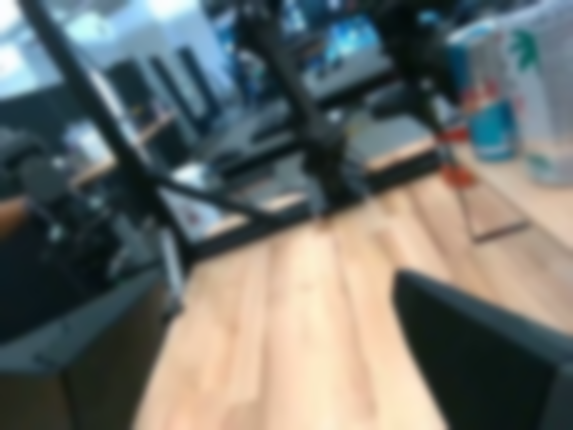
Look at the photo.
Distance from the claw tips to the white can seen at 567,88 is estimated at 12.2 inches.
